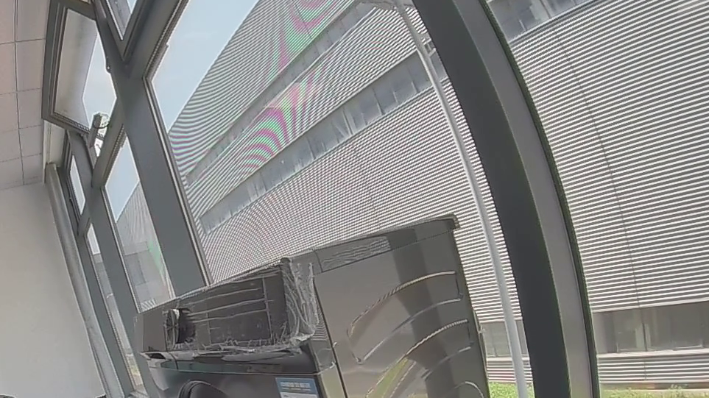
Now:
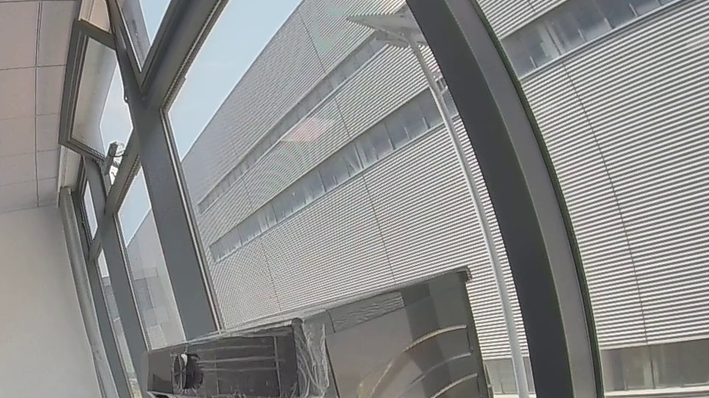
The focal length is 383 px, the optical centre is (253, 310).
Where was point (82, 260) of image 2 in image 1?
[71, 236]
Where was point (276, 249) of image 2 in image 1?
[265, 211]
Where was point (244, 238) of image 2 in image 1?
[233, 209]
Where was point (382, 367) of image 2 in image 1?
[371, 306]
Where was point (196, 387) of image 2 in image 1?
[189, 340]
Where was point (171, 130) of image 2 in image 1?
[156, 100]
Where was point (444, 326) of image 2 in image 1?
[432, 271]
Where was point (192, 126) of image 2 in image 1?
[178, 96]
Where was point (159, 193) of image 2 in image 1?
[146, 165]
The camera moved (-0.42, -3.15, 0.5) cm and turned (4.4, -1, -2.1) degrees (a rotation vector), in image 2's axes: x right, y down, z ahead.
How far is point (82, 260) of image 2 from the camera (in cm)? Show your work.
In image 1: (71, 236)
Lens distortion: too large to triangulate
Depth ≈ 436.5 cm
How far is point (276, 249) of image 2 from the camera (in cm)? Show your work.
In image 1: (265, 211)
Lens distortion: small
With the camera's turn undone = (265, 211) rotated by (-4.4, 1, 2.1) degrees = (274, 242)
Disparity in y = 242 - 249 = -7 px, too small to triangulate
Depth ≈ 136.4 cm
